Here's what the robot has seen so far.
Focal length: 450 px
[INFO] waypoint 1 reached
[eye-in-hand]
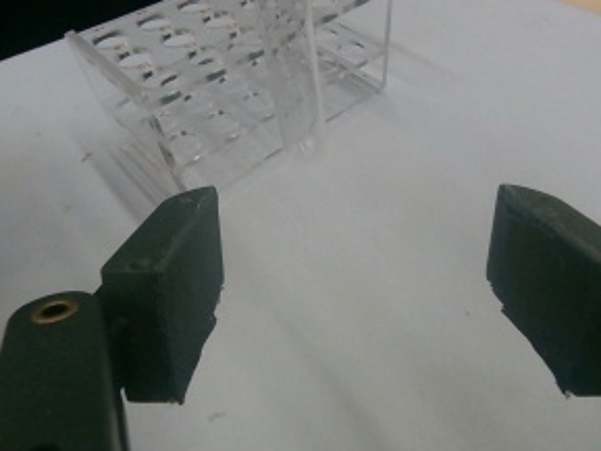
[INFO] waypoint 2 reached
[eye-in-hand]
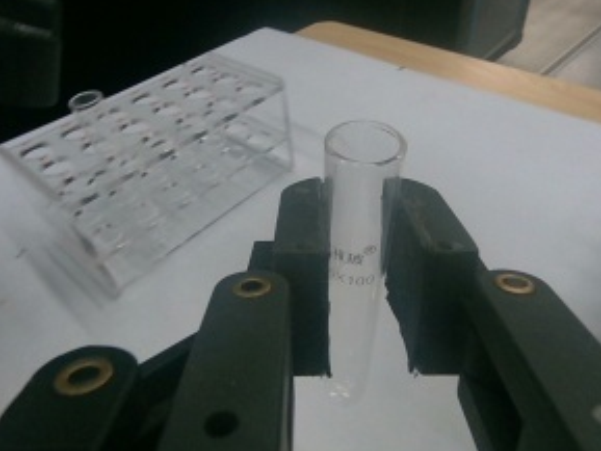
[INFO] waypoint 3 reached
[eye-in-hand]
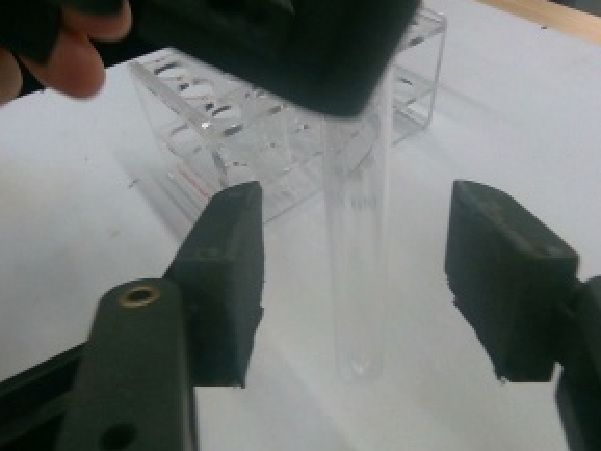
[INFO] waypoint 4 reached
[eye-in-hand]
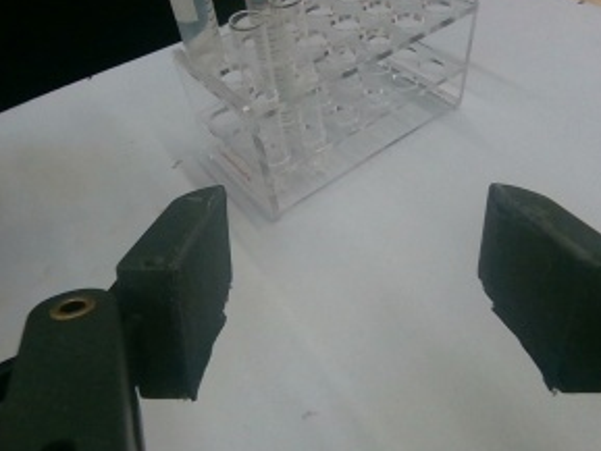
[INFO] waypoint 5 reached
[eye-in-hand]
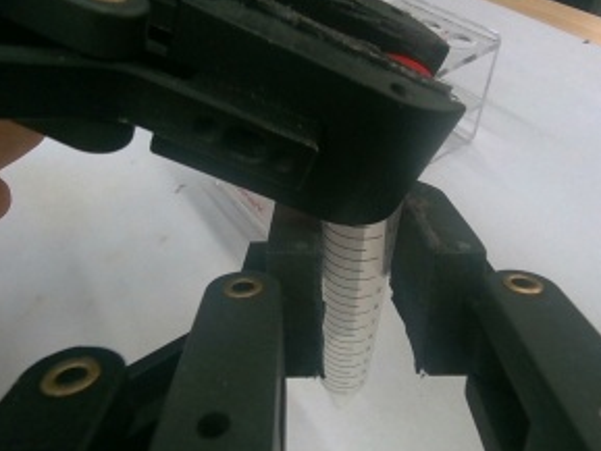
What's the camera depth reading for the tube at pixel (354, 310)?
about 103 mm

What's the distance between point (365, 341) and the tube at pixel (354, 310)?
about 16 mm

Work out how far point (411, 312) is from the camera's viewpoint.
about 89 mm

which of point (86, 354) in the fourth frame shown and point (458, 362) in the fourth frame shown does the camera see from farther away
point (458, 362) in the fourth frame shown

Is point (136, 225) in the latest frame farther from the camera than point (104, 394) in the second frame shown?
yes

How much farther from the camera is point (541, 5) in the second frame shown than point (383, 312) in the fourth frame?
2142 mm

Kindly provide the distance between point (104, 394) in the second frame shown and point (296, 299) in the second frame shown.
about 34 mm

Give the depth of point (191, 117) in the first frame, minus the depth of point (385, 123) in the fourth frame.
-66 mm

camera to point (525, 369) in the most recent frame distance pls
about 58 mm

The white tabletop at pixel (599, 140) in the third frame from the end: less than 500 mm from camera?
yes

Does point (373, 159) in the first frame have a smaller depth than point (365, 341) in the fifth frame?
no

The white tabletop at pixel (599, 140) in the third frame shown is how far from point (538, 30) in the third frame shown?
about 156 mm

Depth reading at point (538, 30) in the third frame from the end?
about 379 mm

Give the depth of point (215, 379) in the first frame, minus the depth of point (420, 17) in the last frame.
-82 mm

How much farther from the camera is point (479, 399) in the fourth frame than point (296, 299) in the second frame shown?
98 mm

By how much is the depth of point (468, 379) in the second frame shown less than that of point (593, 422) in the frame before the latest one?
89 mm

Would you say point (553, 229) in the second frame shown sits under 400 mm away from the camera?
yes

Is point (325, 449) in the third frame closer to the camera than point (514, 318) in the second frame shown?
no

